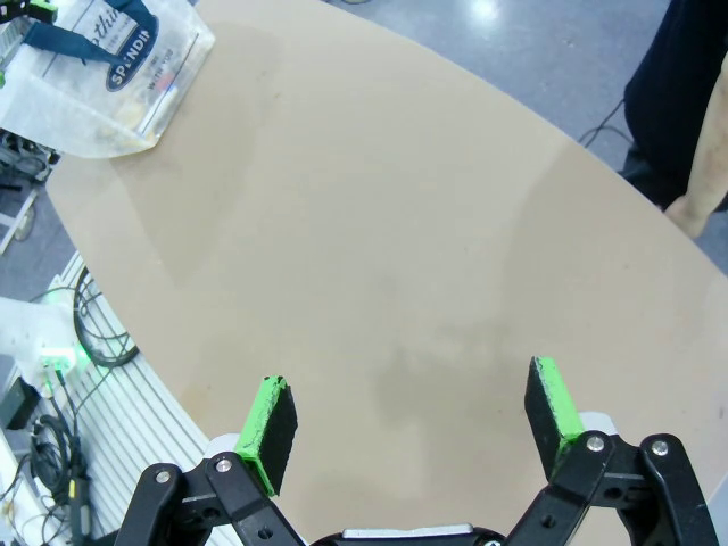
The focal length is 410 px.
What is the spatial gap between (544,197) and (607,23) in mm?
1684

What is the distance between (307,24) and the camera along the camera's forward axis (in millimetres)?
604

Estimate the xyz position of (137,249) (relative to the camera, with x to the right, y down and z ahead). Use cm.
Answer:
(-34.0, -4.5, 53.7)

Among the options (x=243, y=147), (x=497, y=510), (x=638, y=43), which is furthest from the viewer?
(x=638, y=43)

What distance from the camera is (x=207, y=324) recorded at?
0.49 metres

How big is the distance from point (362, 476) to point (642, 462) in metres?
0.40

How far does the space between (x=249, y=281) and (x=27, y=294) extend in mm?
2123

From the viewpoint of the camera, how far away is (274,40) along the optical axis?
605 millimetres

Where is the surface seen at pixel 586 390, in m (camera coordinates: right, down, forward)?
(0.249, 0.127, 0.419)

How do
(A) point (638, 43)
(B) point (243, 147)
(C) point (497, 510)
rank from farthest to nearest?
(A) point (638, 43)
(B) point (243, 147)
(C) point (497, 510)

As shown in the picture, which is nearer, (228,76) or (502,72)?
(228,76)

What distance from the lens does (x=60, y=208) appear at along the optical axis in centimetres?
58.4

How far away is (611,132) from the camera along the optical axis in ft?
4.26

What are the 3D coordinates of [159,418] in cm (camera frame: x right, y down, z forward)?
(-35.0, 22.9, 60.1)

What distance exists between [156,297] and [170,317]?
0.128ft

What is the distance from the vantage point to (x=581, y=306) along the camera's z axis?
0.44m

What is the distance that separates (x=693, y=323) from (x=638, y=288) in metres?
0.10

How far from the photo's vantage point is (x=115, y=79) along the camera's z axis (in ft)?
1.59

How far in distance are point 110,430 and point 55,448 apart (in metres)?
0.15

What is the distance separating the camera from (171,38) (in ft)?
1.72

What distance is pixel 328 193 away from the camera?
1.700ft

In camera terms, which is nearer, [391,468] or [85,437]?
[391,468]

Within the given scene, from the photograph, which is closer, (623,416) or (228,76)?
(623,416)
